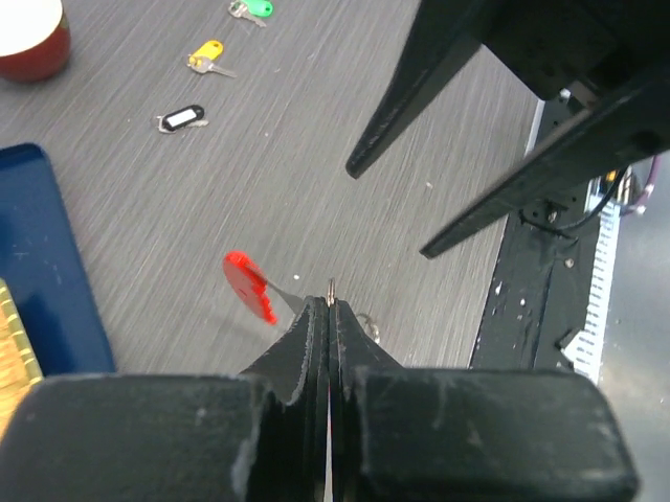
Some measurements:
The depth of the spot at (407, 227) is 44.3 cm.
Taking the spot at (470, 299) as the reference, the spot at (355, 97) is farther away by 7.5 cm.
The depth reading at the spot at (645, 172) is 50.6 cm.
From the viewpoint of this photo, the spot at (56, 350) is 35.8 cm away.
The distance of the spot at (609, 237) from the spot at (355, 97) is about 33.8 cm.
